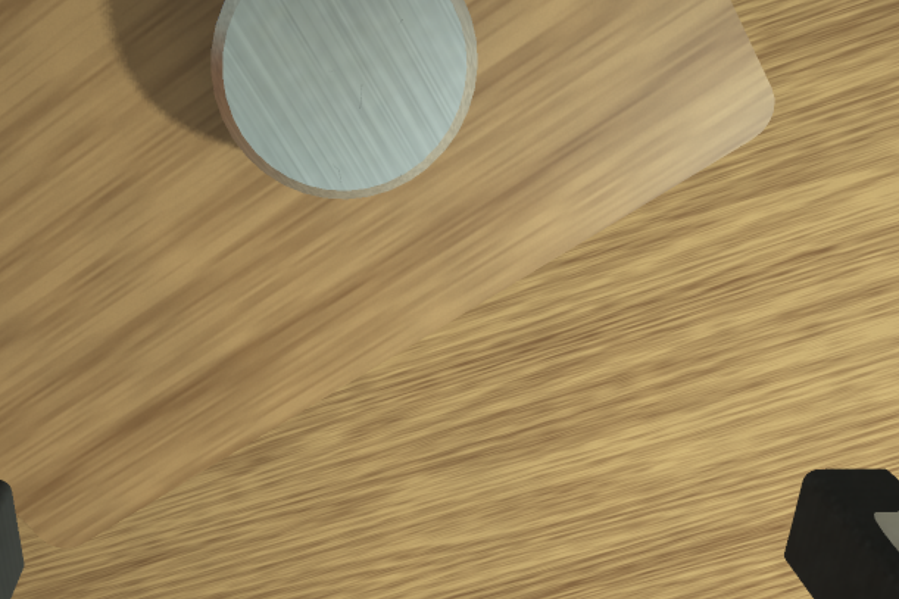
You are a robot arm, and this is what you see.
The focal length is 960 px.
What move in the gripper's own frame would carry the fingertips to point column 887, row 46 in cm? right 19.3, up 0.9, forward 26.4
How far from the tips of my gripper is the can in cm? 23.0
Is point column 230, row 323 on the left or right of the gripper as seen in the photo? left
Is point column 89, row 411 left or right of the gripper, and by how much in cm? left 9.9
